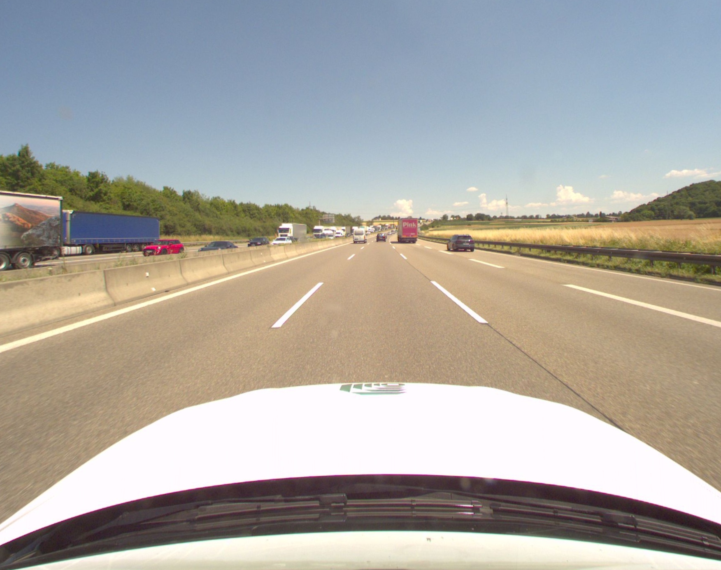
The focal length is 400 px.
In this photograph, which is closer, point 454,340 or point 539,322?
point 454,340

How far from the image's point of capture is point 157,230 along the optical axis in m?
47.5

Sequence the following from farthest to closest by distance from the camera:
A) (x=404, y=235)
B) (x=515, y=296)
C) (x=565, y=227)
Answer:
(x=404, y=235) > (x=565, y=227) > (x=515, y=296)

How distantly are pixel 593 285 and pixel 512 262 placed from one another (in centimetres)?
885

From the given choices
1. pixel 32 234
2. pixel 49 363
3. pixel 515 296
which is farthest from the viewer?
pixel 32 234

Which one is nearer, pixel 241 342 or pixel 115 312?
pixel 241 342

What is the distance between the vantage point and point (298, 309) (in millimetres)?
8433

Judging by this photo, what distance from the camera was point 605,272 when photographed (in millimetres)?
14824

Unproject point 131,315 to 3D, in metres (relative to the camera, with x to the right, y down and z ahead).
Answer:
(-4.49, 0.55, 8.08)

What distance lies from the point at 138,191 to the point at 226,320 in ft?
240

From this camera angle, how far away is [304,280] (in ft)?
44.1

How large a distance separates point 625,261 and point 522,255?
9.36m

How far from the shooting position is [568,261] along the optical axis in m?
20.0

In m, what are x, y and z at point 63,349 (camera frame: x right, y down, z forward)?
(-4.07, 0.84, 5.72)

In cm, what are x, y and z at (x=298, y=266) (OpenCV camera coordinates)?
(-294, -95, 1936)

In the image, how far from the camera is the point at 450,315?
751 centimetres

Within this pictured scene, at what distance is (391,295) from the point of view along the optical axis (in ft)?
32.4

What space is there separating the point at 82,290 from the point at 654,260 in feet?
60.3

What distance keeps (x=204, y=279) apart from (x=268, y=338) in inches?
344

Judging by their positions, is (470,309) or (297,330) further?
(470,309)

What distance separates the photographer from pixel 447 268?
17195mm

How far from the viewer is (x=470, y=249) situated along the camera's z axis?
1240 inches

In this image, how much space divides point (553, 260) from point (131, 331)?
2074cm
